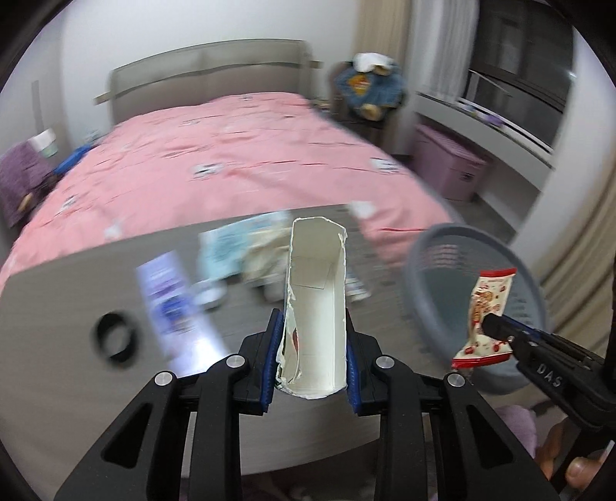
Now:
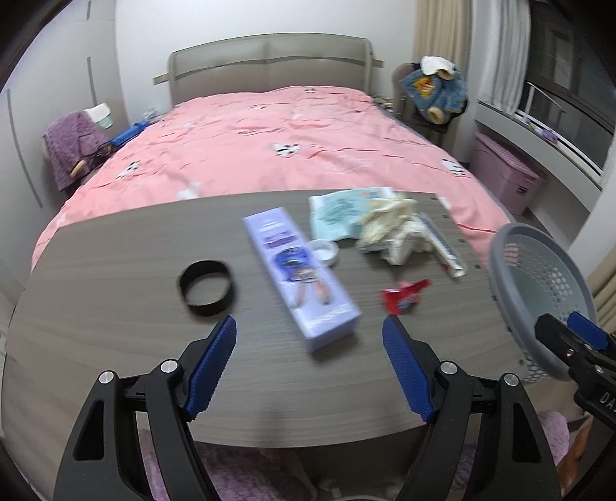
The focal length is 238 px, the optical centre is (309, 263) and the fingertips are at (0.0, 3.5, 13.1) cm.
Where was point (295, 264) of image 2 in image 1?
[173, 314]
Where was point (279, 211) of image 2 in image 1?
[172, 254]
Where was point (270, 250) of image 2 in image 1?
[156, 300]
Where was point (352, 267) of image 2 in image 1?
[239, 304]
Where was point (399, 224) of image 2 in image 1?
[280, 256]
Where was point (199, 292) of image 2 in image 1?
[112, 341]
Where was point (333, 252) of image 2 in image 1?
[219, 292]
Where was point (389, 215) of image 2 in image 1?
[270, 248]
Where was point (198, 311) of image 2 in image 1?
[111, 360]
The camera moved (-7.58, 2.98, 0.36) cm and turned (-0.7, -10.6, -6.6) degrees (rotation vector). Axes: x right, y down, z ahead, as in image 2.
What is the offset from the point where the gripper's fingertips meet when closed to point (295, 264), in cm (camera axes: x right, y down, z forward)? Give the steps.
In image 1: (173, 314)
Lens distortion: too large to triangulate
Depth ≈ 20.1 cm
Right of the camera = (x - centre x) * depth / focal length = (295 - 309) * 20.1 / 238 = -1.2 cm
Down from the camera = (y - centre y) * depth / focal length = (264 - 263) * 20.1 / 238 = 0.1 cm
Offset = (right, down, depth) - fingertips = (-1.2, 0.1, 20.1) - (0.0, 3.5, 13.1) = (-1.2, -3.4, 7.0) cm
Between the fingers? no
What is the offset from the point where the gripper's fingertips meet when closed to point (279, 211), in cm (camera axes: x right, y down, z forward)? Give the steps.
In image 1: (172, 254)
Lens distortion: too large to triangulate
Depth ≈ 24.9 cm
Right of the camera ≈ -3.1 cm
Down from the camera ≈ -5.6 cm
Offset = (right, down, depth) - fingertips = (-3.1, -5.6, 24.9) - (0.0, 3.5, 13.1) = (-3.1, -9.1, 11.8) cm
Between the fingers? no
